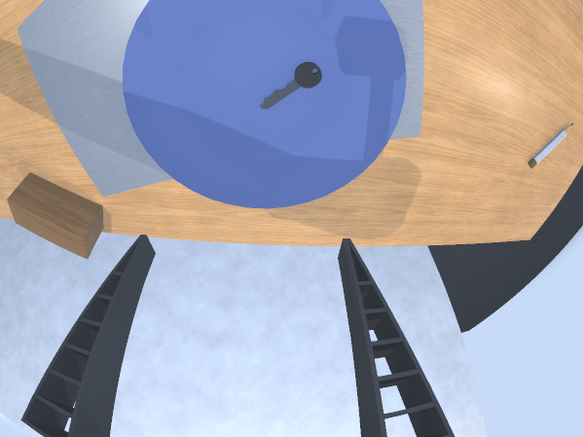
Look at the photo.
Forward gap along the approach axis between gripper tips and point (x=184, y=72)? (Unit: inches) 4 inches.
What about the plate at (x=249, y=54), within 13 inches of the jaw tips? Yes.
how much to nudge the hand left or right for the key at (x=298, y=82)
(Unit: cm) 3 centimetres right.
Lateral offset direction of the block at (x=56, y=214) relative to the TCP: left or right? Left.
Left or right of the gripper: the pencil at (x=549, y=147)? Right.
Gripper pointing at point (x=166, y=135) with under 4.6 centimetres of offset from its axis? No.
